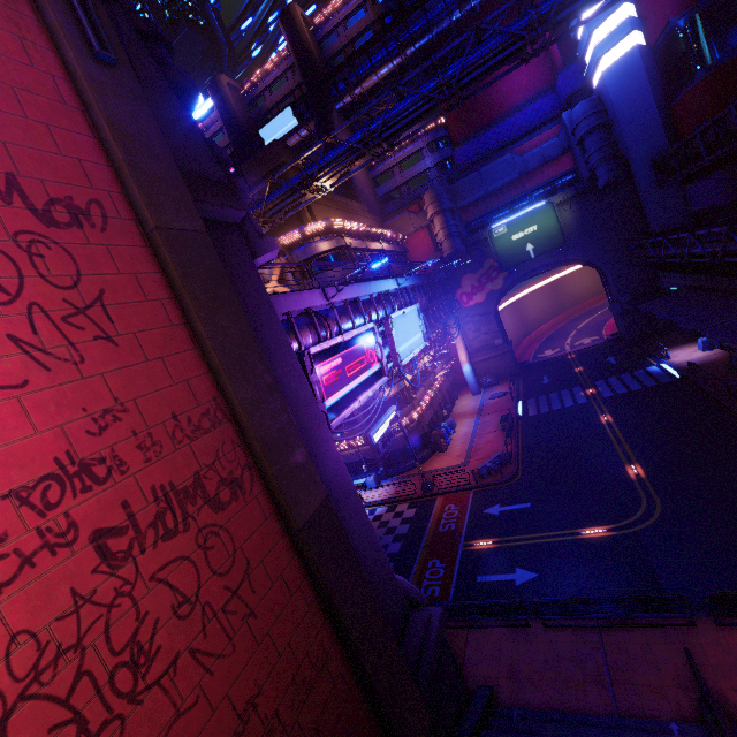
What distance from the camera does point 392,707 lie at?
26.0 ft

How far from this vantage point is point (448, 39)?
153ft

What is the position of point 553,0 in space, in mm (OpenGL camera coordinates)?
(9106, 18128, -18156)

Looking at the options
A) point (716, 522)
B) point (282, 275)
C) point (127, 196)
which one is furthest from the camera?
point (282, 275)

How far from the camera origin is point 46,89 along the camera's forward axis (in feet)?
19.6

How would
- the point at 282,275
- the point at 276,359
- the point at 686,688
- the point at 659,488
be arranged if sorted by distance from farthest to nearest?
the point at 282,275 → the point at 659,488 → the point at 686,688 → the point at 276,359

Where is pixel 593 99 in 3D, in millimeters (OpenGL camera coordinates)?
(22414, 26770, -36688)

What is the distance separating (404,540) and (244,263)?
20487 mm

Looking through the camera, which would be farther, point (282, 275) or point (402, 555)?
point (282, 275)

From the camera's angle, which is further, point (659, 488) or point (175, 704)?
point (659, 488)

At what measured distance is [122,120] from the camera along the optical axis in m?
6.71

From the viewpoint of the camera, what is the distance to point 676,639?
40.0 feet

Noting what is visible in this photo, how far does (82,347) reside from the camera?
522cm

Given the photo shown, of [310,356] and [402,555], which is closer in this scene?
[310,356]

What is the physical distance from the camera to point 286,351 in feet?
34.8

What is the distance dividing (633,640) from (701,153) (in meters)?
35.4

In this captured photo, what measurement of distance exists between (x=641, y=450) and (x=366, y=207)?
39939 mm

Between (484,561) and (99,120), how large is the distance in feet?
72.7

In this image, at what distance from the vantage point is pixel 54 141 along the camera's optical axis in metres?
5.83

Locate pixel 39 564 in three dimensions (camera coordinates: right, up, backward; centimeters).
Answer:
(-369, -220, -414)

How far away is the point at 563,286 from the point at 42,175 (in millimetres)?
79433

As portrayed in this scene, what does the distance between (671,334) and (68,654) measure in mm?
50369

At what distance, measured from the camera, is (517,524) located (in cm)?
2100
